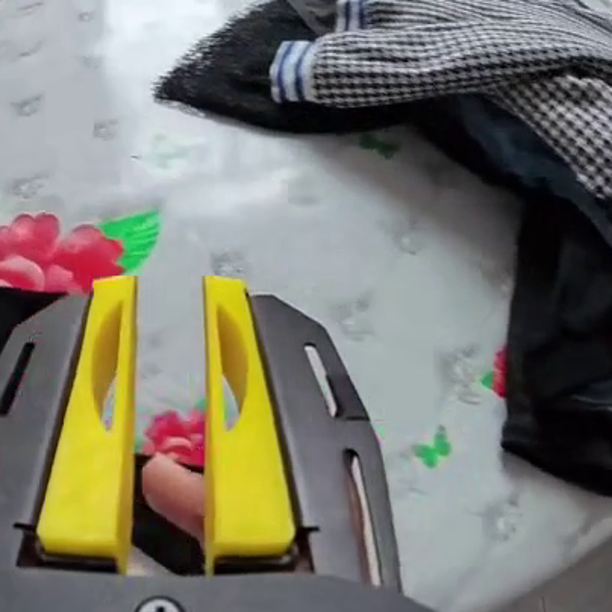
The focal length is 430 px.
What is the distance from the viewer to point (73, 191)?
412 mm

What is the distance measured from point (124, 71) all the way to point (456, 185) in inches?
18.60

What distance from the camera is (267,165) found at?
1.582ft

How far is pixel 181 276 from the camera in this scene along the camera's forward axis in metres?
0.401

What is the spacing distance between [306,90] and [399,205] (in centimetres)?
17.1

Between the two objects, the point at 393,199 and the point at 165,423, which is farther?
the point at 393,199

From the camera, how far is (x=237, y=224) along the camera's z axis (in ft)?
1.444

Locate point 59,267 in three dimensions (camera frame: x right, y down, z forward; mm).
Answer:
(-242, -39, 373)

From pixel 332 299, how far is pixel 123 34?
519 mm

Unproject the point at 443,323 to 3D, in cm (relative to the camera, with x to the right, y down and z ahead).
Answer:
(14.6, 1.8, 45.7)

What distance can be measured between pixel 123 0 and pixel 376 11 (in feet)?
1.406

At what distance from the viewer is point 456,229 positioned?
1.685 ft

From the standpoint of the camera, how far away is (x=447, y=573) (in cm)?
35.8

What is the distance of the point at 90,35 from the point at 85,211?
1.189 feet

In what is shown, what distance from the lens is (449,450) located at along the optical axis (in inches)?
15.89

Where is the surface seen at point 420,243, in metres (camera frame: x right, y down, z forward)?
(0.132, -0.068, 0.489)

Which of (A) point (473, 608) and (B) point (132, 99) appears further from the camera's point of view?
(B) point (132, 99)

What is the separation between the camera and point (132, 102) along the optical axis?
19.03 inches

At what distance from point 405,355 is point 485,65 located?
0.313 metres

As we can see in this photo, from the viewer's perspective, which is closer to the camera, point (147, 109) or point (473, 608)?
point (473, 608)

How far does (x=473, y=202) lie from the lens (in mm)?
540
